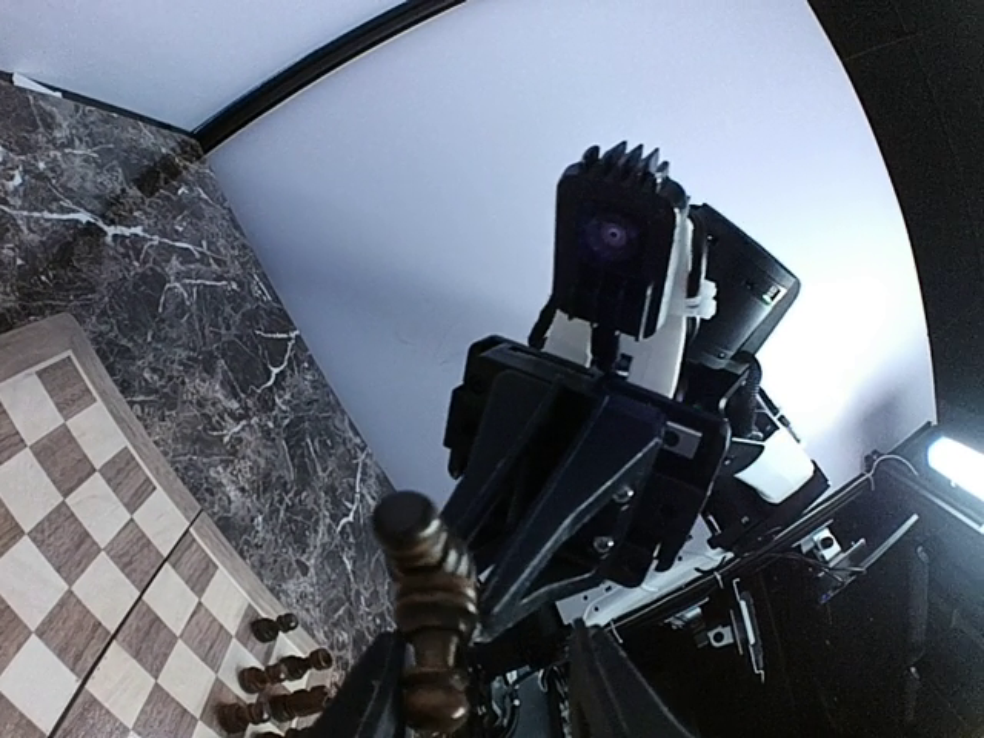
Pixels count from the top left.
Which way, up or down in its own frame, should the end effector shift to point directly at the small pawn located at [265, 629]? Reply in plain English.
You'd move down.
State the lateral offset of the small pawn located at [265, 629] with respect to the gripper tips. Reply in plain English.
It comes to 127 mm left.
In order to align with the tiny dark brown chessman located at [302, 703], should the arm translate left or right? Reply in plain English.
Going by the photo, left.
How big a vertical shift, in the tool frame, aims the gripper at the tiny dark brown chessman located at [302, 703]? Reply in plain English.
About 175 mm down.
